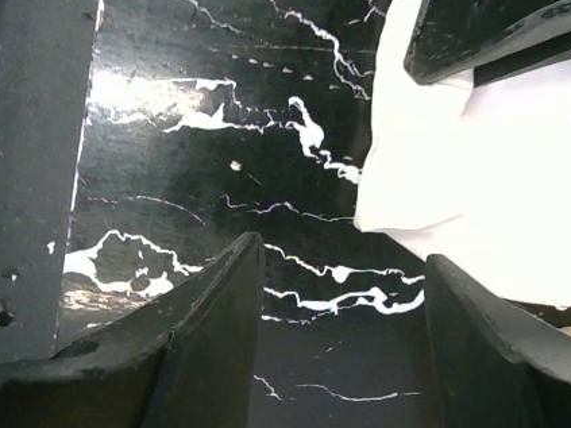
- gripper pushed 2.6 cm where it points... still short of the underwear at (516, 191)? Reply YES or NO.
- YES
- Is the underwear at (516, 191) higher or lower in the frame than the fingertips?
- The underwear at (516, 191) is higher in the frame.
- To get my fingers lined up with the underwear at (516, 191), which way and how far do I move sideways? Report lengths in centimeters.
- Probably 7.1 cm right.
